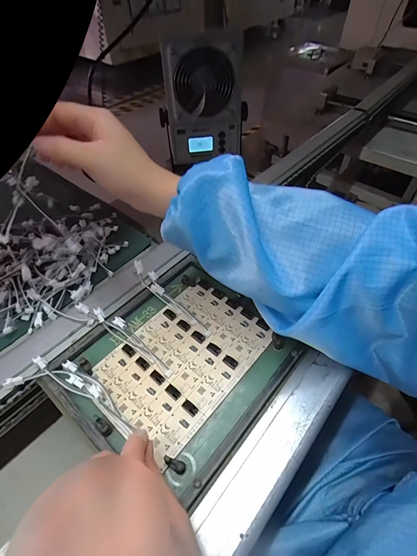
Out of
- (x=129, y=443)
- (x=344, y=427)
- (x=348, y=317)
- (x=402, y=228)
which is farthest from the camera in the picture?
(x=344, y=427)

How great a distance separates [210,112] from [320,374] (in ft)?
1.603

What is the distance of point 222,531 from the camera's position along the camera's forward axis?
239 millimetres

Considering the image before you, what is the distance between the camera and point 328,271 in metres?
0.260

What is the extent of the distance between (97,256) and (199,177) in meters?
0.239

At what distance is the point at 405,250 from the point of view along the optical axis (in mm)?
241

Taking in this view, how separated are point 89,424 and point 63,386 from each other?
5.0 centimetres

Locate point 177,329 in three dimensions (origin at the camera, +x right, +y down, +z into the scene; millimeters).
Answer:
(-37, 61, 366)

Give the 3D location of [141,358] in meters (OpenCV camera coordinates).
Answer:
(-0.075, 0.090, 0.341)

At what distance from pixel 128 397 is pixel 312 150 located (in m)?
0.537

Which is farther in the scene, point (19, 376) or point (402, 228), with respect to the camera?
point (19, 376)

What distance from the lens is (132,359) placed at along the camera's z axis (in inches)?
13.38

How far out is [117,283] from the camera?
1.338ft

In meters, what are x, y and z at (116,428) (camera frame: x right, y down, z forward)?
(-0.089, 0.145, 0.293)

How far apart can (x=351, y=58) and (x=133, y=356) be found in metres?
1.083

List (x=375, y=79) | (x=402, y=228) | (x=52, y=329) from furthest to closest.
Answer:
(x=375, y=79) → (x=52, y=329) → (x=402, y=228)

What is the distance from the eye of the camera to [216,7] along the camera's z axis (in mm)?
588

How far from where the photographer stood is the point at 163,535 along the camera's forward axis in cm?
18.8

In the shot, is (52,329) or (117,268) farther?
(117,268)

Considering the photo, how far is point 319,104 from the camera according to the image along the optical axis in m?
0.853

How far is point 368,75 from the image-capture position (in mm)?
898

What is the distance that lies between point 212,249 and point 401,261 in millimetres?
153

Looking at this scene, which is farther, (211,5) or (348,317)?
(211,5)
